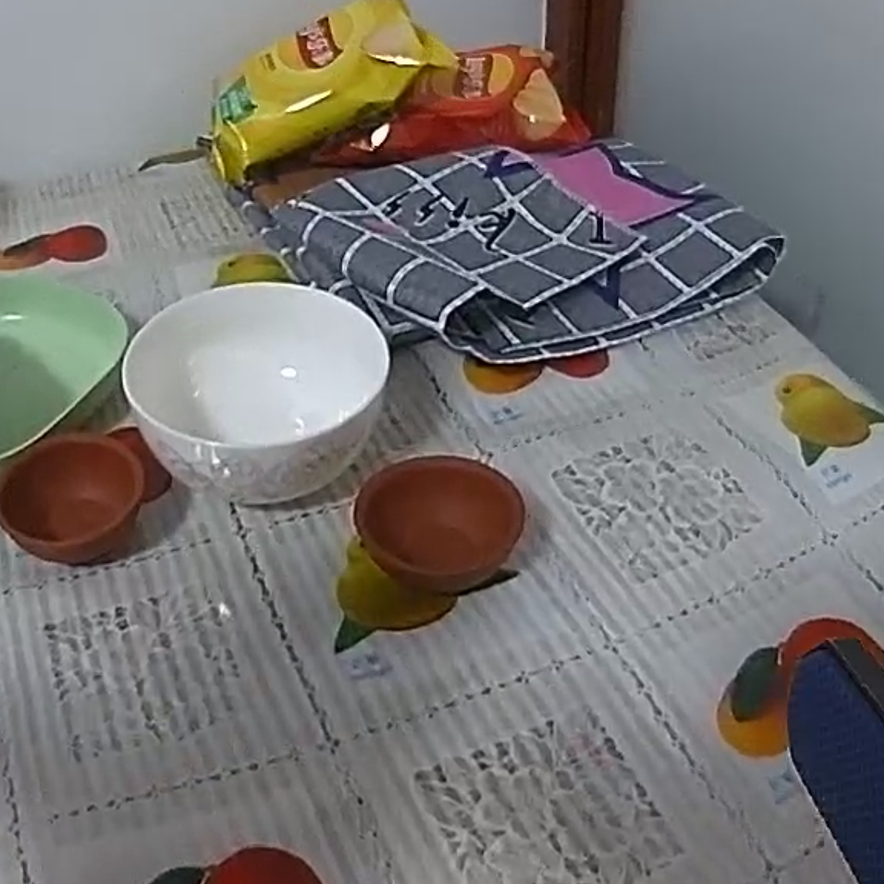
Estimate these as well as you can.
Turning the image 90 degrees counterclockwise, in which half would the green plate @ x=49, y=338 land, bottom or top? bottom
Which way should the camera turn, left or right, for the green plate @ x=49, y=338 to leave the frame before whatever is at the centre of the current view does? right
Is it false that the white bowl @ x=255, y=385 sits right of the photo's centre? yes
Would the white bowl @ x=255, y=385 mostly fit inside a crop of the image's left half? yes
